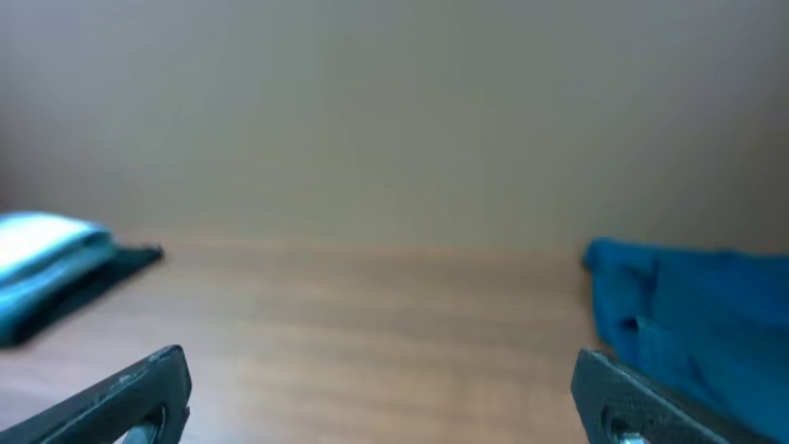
**Question:** How far left or right of the fingertips is the navy cloth @ x=692, y=306? Measure in cm.
**Answer:** Right 30.7 cm

**Question:** What's the depth to the navy cloth @ x=692, y=306? Measure in cm.
**Answer:** 40.6 cm

